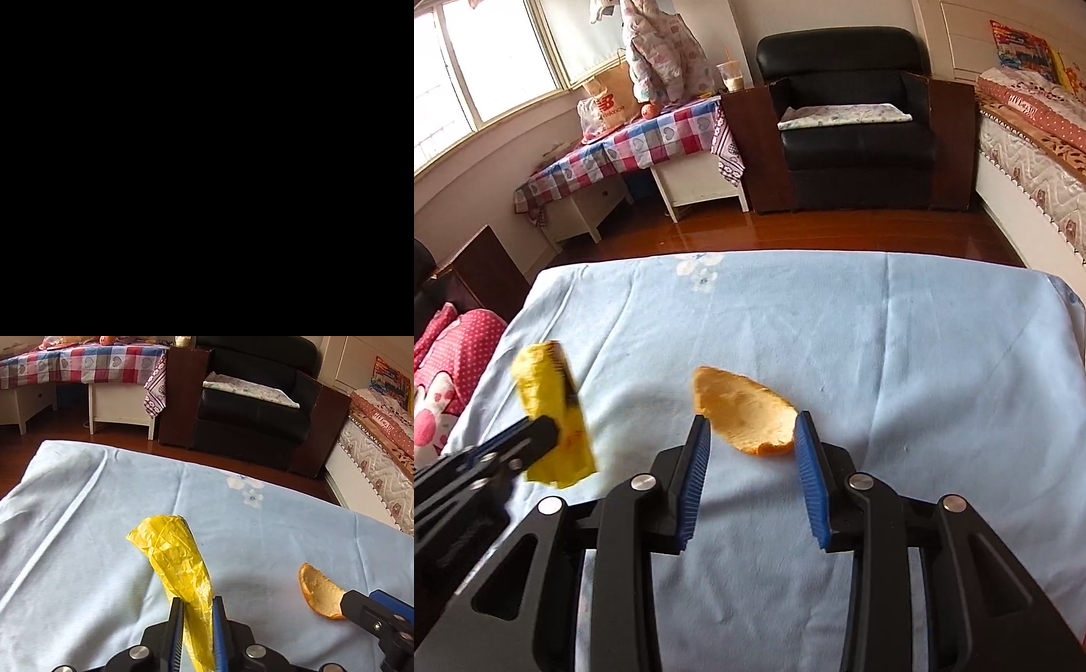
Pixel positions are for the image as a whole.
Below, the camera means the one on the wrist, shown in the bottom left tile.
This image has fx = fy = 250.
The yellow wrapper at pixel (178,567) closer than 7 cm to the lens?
no

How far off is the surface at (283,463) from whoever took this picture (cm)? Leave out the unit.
131.1

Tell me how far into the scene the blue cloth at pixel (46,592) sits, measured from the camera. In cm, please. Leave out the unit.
14.3

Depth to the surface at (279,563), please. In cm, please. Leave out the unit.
20.7

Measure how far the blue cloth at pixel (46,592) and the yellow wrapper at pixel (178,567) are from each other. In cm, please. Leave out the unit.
10.7

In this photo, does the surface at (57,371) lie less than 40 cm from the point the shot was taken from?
no

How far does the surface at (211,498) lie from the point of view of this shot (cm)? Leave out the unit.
24.7

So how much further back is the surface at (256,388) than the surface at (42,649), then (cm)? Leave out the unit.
113.3

